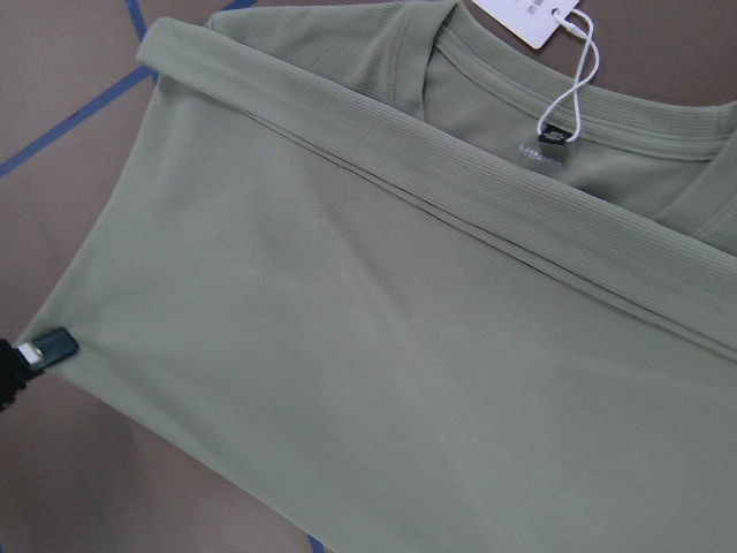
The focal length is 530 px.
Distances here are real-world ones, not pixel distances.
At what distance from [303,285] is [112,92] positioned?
216mm

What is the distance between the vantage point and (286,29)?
340 millimetres

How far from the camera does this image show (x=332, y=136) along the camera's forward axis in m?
0.334

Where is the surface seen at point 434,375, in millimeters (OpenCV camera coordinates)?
(40, 61, 325)

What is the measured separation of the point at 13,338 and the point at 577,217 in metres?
0.492

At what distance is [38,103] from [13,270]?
0.150m

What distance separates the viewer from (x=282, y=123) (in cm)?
34.9

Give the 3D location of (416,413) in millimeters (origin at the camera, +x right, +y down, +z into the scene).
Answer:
(29, 86, 331)

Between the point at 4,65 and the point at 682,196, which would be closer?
the point at 682,196

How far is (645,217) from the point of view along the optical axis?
278 mm

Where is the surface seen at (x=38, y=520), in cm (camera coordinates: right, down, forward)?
(-31.5, 23.3, 50.3)

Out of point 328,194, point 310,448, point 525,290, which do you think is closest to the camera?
point 525,290

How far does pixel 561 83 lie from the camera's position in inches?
11.28

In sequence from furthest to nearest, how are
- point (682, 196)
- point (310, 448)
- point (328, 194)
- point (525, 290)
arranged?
point (310, 448)
point (328, 194)
point (525, 290)
point (682, 196)

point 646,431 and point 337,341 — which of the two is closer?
point 646,431

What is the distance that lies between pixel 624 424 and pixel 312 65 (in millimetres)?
279

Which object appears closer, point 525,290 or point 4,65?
point 525,290

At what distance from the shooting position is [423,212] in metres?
0.323

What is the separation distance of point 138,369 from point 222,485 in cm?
11.2

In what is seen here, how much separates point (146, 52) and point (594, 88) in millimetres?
306

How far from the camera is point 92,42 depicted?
16.06 inches

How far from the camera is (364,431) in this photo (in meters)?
0.347

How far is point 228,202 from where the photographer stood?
1.223 ft
